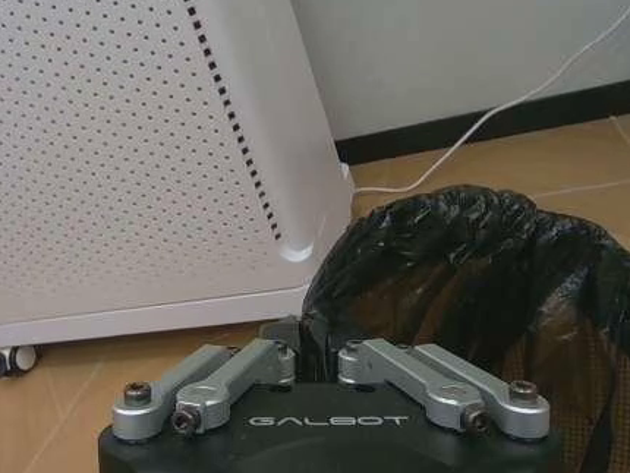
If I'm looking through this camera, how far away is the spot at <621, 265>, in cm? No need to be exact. Approximately 28 cm.
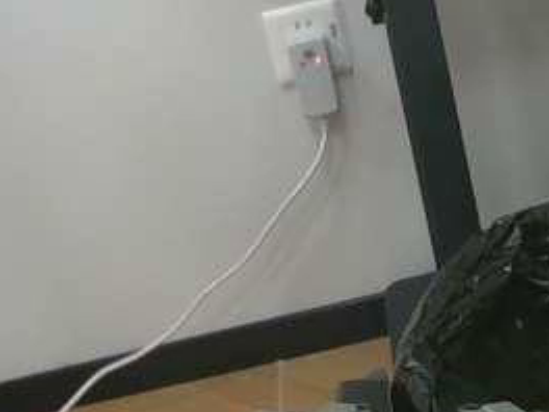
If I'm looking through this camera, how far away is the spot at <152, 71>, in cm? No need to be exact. Approximately 93 cm.
